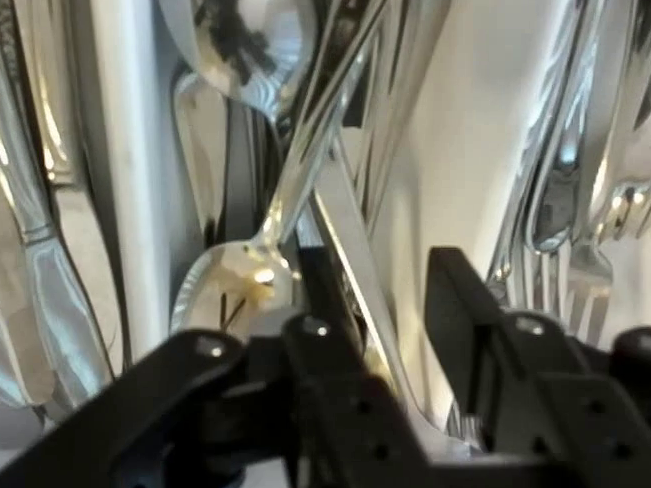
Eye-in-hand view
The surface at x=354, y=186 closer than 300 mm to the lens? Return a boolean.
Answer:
true
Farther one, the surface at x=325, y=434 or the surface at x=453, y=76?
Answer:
surface at x=453, y=76
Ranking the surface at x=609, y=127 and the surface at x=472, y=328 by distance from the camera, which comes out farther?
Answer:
surface at x=609, y=127
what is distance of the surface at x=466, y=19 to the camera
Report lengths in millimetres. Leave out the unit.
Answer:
192
